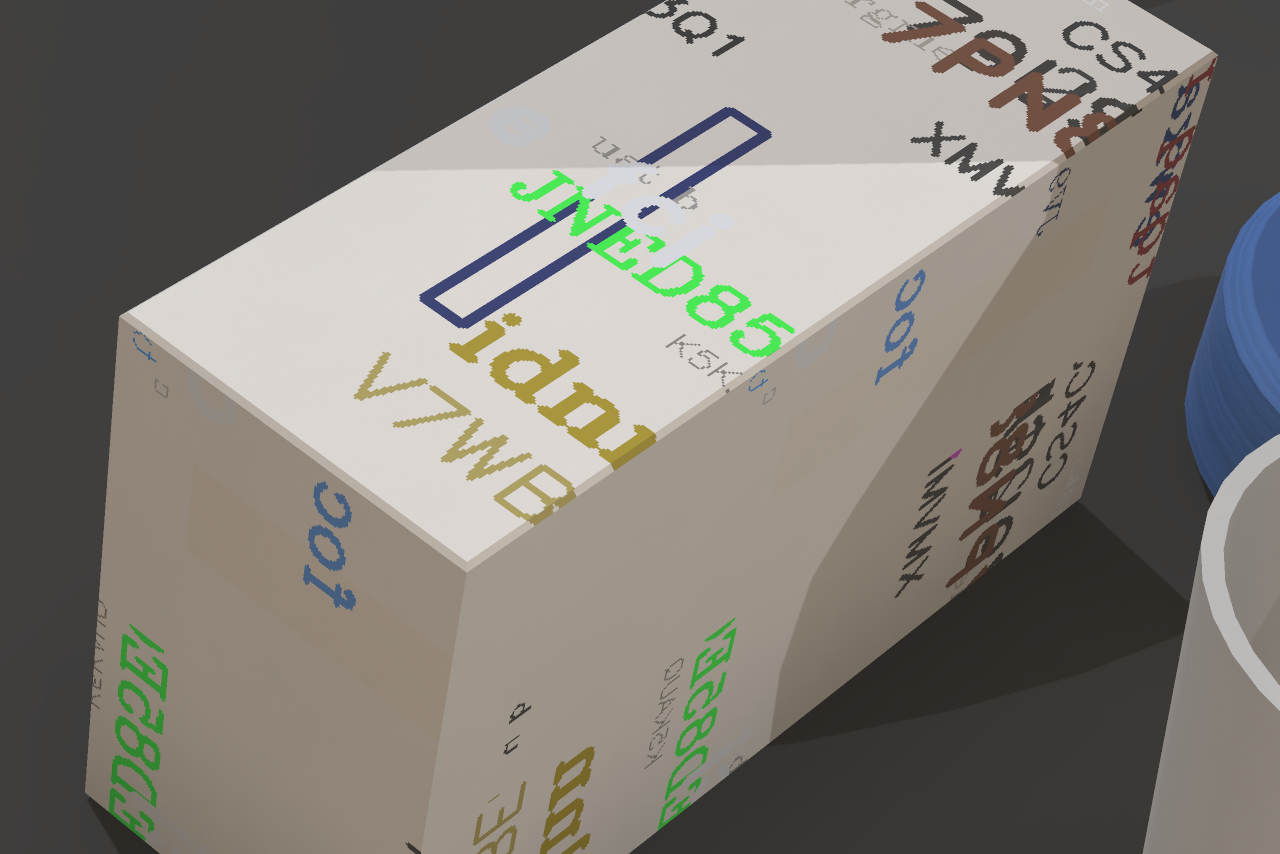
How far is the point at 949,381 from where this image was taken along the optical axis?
57.2cm

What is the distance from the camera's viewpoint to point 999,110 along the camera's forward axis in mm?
565

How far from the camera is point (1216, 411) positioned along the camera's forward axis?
0.646 metres

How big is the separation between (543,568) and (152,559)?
0.063 meters

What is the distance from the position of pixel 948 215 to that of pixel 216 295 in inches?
4.26

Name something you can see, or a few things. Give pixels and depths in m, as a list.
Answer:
- box (620,420): 0.503 m

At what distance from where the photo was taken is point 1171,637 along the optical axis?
628 millimetres

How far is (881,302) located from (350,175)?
0.176m

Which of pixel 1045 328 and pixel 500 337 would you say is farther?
pixel 1045 328

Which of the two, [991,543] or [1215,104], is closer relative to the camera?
[991,543]

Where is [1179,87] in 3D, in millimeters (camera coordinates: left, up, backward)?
(-83, 52, -580)

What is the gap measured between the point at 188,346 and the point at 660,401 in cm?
6.3

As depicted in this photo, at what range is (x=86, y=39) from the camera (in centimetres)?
70.3

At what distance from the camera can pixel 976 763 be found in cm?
60.1

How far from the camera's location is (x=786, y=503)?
54.8 centimetres

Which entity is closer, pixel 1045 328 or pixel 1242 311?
pixel 1045 328

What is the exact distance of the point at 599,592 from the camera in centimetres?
51.4

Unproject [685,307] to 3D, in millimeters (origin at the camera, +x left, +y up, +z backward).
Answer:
(-6, 16, -522)
